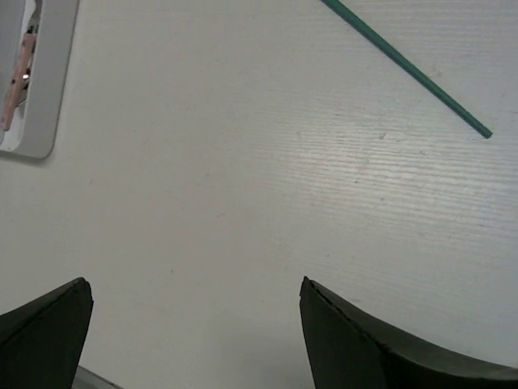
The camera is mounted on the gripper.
Compared with the jaws, the thin teal-green chopstick is off to the right.
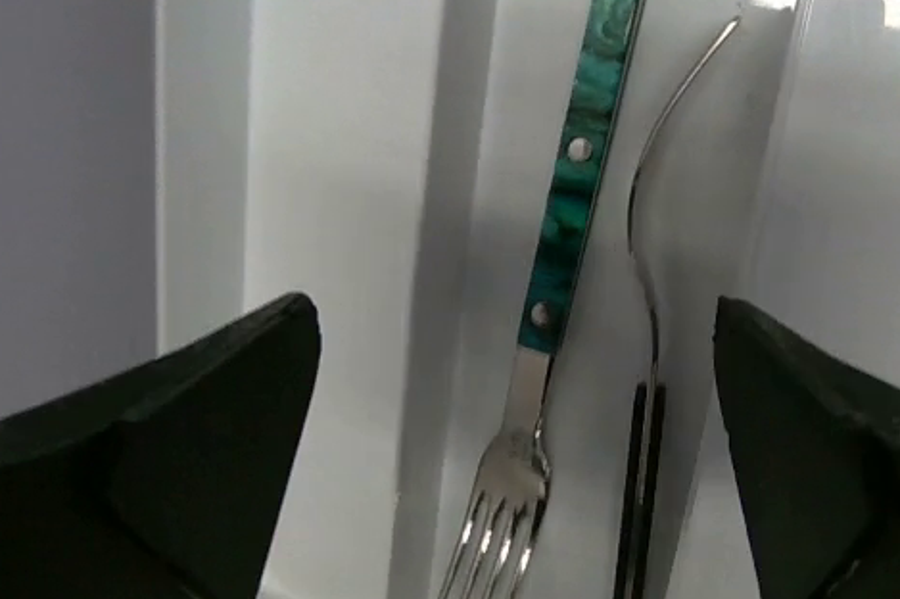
Compared with the jaws, the white tray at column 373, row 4 is off to the left.
